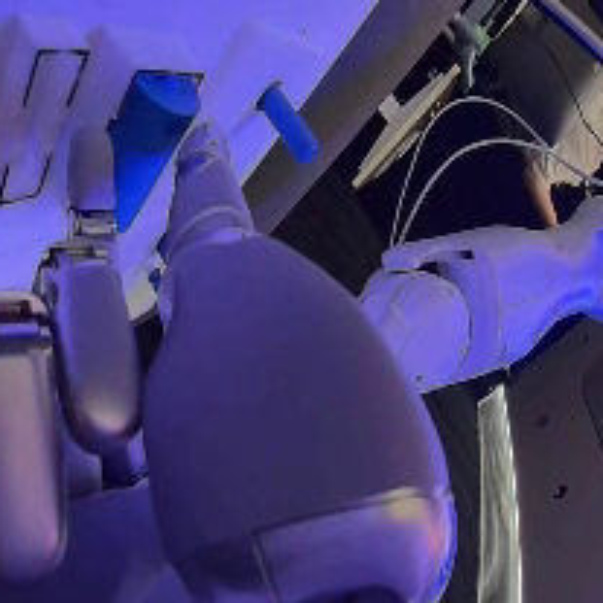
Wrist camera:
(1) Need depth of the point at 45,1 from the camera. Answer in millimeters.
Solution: 77 millimeters
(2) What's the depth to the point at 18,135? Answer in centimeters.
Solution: 9 centimeters
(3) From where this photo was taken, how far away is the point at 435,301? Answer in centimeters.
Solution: 31 centimeters
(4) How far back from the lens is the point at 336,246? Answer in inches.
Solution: 81 inches
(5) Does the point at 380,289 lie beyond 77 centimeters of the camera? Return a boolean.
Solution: false
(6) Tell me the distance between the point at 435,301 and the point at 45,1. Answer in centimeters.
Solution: 30 centimeters
